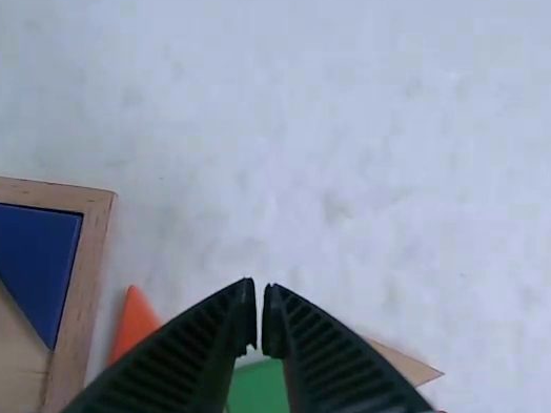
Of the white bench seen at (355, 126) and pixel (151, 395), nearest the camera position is pixel (151, 395).
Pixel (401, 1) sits 20.6 centimetres from the camera.
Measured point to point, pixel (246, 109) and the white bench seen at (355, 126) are 4.5 centimetres apart.
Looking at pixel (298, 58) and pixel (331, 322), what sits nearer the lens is pixel (331, 322).
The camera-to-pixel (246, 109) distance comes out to 19.1 centimetres.
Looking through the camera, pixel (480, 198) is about 19.2 centimetres away.
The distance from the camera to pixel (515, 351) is 18.1 centimetres.
